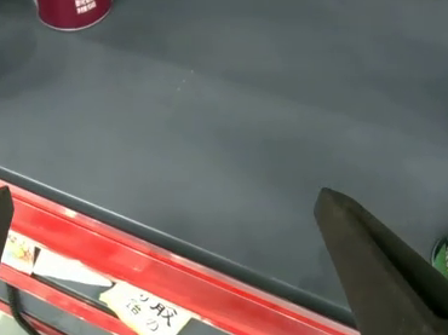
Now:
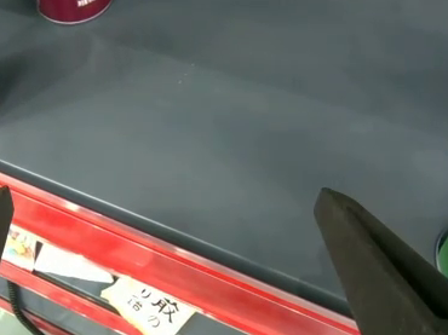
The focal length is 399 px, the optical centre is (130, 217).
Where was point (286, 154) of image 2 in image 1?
[283, 161]
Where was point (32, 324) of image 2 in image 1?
[30, 327]
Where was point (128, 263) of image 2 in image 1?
[125, 268]
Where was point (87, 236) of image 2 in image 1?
[85, 242]
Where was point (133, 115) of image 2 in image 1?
[131, 121]
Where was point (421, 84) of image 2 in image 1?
[418, 91]
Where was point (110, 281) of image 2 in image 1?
[109, 284]
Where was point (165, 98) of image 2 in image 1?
[163, 104]
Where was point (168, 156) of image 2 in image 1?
[166, 163]
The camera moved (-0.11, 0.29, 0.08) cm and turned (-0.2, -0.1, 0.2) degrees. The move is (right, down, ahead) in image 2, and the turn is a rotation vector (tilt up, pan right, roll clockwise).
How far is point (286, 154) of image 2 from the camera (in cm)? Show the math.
Match in image 1: (283, 161)
Lens distortion: small
Corrected for the turn = (283, 161) rotated by (0.2, 0.1, -0.2) degrees = (284, 159)
Shift in y = 159 − 154 = 5 px, too small to triangulate
Depth ≈ 25.0 cm
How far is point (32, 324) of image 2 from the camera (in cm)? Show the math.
Match in image 1: (30, 327)
Lens distortion: small
Corrected for the turn = (30, 327) rotated by (0.2, 0.1, -0.2) degrees = (31, 326)
Shift in y = 326 − 324 = 2 px, too small to triangulate
Depth ≈ 105.6 cm
